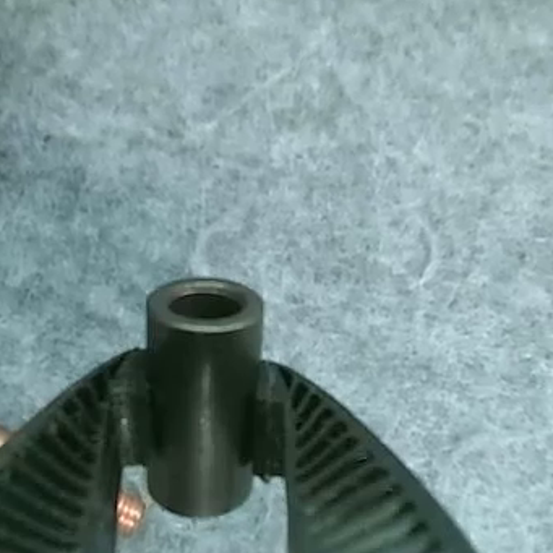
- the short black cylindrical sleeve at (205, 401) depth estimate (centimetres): 11.1
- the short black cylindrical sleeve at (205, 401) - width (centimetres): 1.6
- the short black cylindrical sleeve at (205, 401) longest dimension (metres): 0.038
